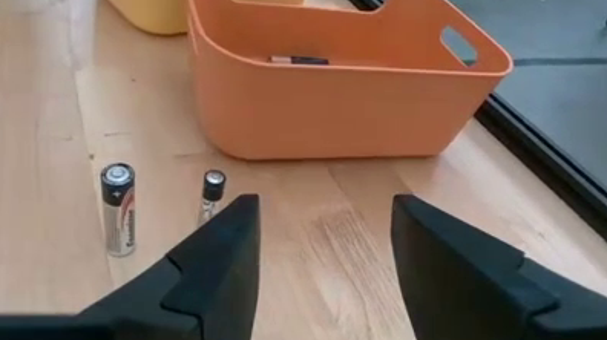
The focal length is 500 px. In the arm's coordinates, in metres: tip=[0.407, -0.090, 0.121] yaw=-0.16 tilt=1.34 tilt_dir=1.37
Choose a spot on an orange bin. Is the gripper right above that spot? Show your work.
Orange bin: pixel (341, 71)
Where the gripper would land: below the image
Error right in the image ≈ 0.029 m
Error up in the image ≈ 0.155 m
Image right, in the arm's axes = (cos(yaw), sin(yaw)) = (cos(-0.16), sin(-0.16)) = (0.987, -0.159)
Image up, in the arm's axes = (-sin(yaw), cos(yaw)) = (0.159, 0.987)
Move = error right * image right + error up * image up = 0.029 * (0.987, -0.159) + 0.155 * (0.159, 0.987) = (0.053, 0.148) m
New position = tip + move = (0.407, -0.090) + (0.053, 0.148) = (0.460, 0.058) m
Length of the move = sqrt(0.053^2 + 0.148^2) = 0.157 m
Lined up (within 0.02 m)? 0.157 >= 0.02, so no
